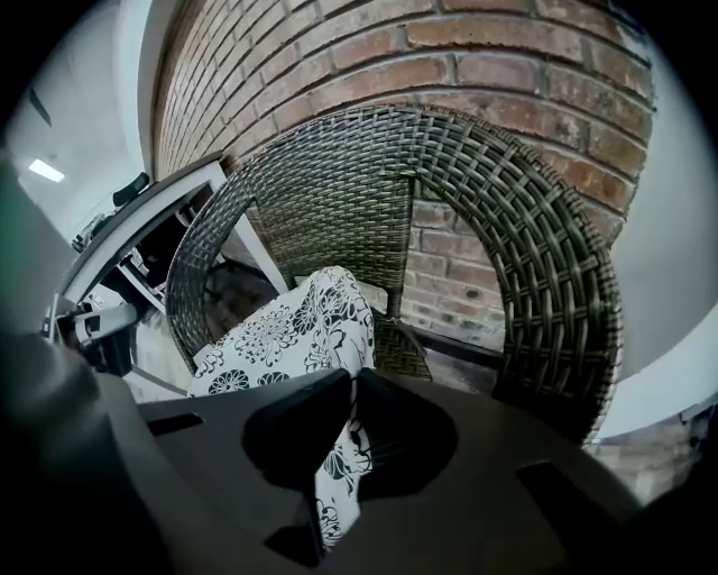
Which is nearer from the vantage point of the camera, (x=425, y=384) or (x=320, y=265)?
(x=425, y=384)

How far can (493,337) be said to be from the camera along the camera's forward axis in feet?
1.330

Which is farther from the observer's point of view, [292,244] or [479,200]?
[292,244]

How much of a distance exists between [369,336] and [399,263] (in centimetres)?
14.5

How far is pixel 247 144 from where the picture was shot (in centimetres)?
35.1

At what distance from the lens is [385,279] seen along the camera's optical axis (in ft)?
0.865

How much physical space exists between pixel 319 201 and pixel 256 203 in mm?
133

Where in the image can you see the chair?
(540, 247)

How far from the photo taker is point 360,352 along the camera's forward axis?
0.117 m

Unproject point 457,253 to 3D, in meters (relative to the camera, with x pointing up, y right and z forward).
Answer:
(0.065, 0.199, 0.310)

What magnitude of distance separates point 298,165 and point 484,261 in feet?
1.228

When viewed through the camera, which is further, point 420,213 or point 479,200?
point 420,213

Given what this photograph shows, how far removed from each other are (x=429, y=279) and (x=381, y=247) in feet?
0.704

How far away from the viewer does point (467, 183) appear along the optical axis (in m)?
0.113

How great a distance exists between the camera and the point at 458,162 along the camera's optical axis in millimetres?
114

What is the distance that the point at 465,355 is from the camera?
49.6 centimetres

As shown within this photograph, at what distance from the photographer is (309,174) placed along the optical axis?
23.2 cm

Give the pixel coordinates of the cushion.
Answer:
[302,327]

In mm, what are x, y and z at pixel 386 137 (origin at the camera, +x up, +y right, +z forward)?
(171, 33, 158)
